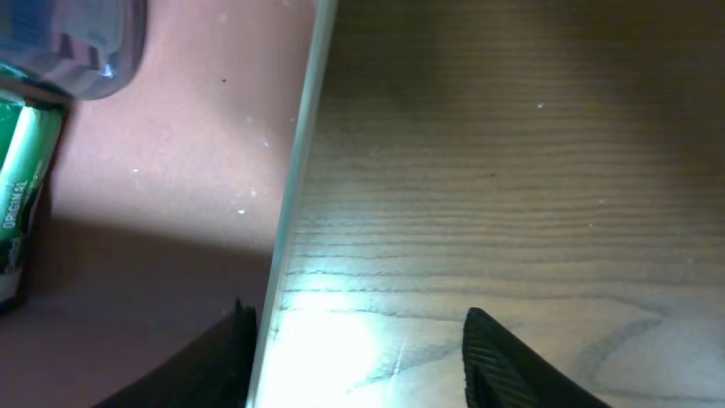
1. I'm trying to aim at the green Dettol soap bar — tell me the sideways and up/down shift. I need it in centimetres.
Left: 12.7 cm / up: 4.2 cm.
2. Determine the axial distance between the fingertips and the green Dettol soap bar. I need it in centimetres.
6.8 cm.
